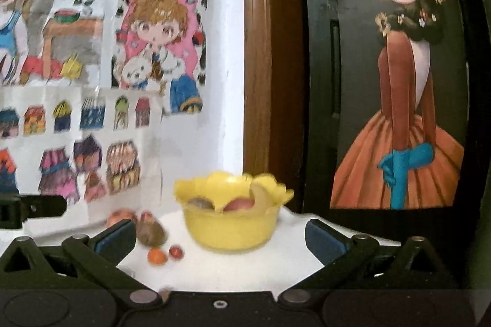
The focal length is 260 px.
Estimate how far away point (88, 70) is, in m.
0.428
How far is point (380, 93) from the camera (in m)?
0.748
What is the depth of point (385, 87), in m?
0.741
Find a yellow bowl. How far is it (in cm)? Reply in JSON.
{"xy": [218, 230], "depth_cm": 41.5}
